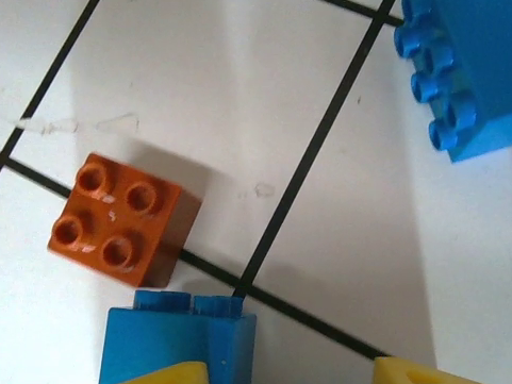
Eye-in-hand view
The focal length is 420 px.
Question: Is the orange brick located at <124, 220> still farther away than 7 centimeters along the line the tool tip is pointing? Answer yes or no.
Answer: No.

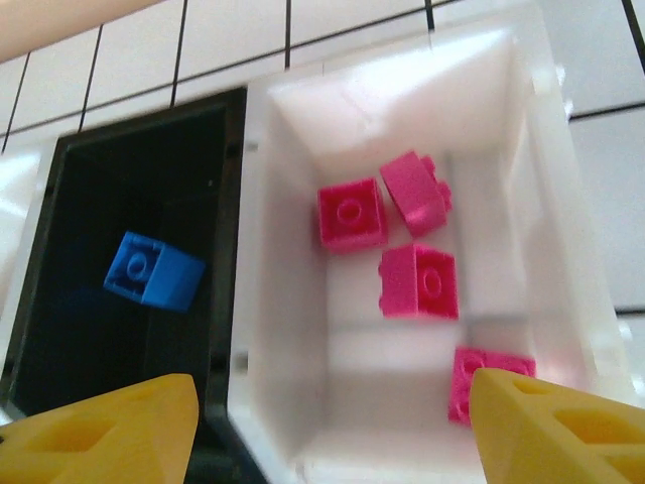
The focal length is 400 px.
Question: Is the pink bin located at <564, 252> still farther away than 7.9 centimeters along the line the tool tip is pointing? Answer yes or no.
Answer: No.

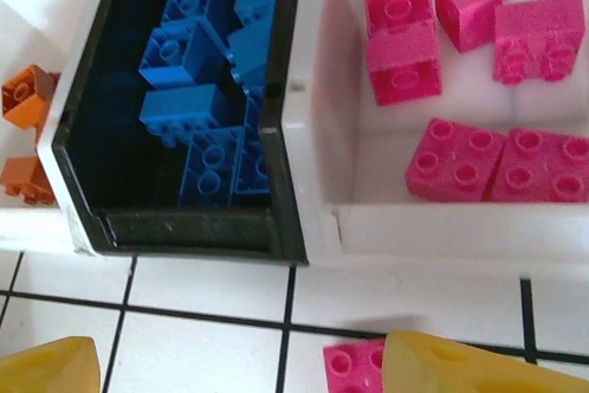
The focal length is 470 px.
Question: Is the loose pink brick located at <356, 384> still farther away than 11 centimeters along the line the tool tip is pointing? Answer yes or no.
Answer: No.

